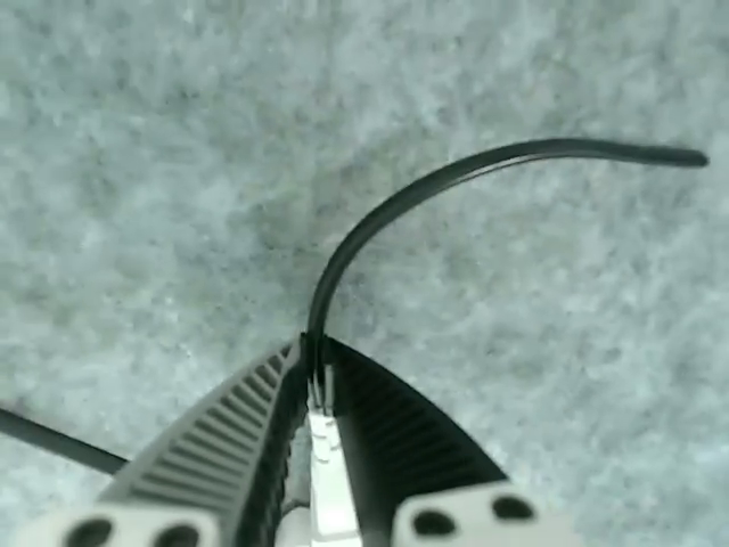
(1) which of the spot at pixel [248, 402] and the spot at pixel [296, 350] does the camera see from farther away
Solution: the spot at pixel [296, 350]
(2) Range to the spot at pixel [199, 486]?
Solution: approx. 82 mm
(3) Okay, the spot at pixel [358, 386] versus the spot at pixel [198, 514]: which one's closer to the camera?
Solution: the spot at pixel [198, 514]
